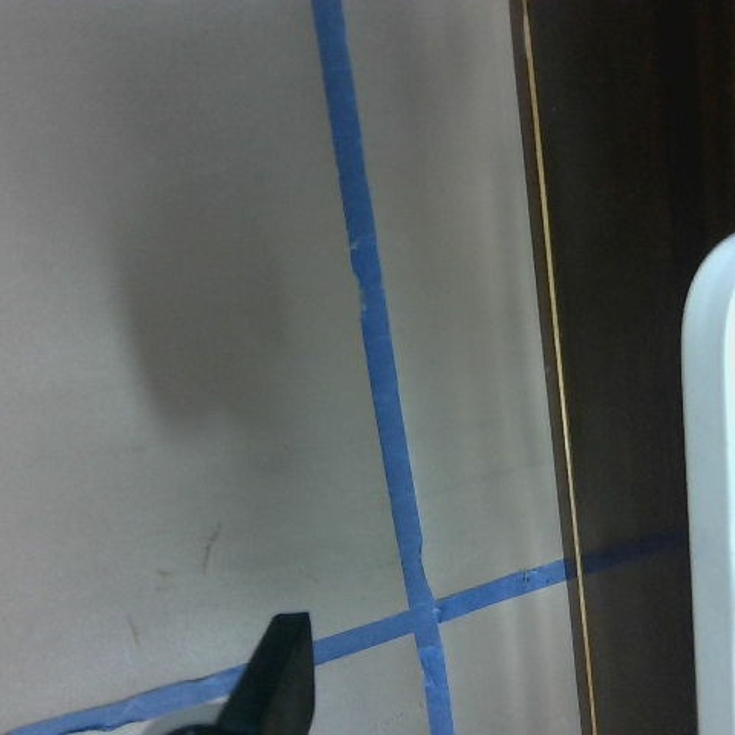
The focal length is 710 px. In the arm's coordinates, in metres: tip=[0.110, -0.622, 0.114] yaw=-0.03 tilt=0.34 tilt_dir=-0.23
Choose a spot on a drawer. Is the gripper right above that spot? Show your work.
Drawer: at (648, 231)
Going straight down, the gripper lands at: (398, 467)
Gap right in the image: about 0.055 m
Gap up in the image: about 0.088 m
Image right, in the arm's axes = (cos(yaw), sin(yaw)) = (cos(-0.03), sin(-0.03)) = (1.000, -0.030)
Image up, in the arm's axes = (-sin(yaw), cos(yaw)) = (0.030, 1.000)
Move = gap right * image right + gap up * image up = 0.055 * (1.000, -0.030) + 0.088 * (0.030, 1.000) = (0.058, 0.086) m
Target = tip + move = (0.110, -0.622) + (0.058, 0.086) = (0.168, -0.536) m
Length of the move = sqrt(0.058^2 + 0.086^2) = 0.104 m
Lined up (within 0.02 m)? 0.104 >= 0.02, so no
